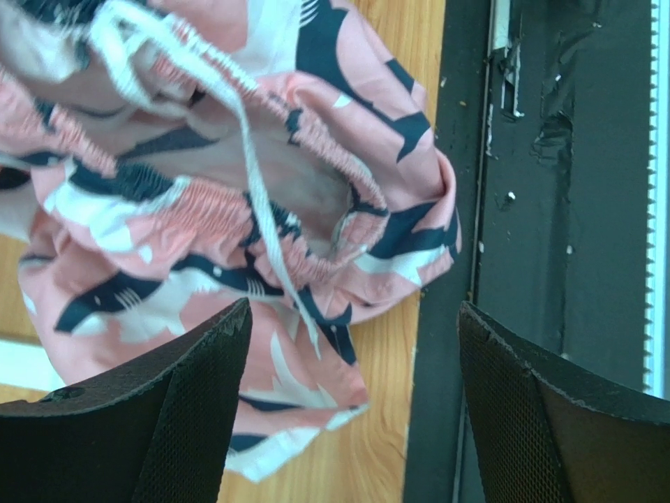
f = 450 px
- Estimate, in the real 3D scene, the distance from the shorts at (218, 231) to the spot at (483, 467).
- About 139 mm.
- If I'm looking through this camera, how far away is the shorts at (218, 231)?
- About 199 mm.
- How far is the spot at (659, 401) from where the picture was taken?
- About 71 mm.
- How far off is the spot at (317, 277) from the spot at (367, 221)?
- About 36 mm.
